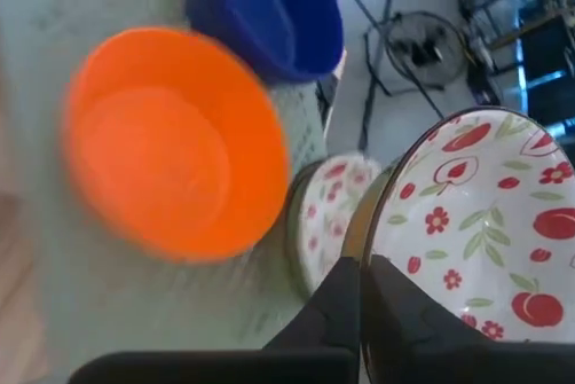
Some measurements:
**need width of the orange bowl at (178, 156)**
Roughly 10.9 cm.

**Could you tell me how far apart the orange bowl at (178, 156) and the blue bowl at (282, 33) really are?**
Roughly 14.7 cm.

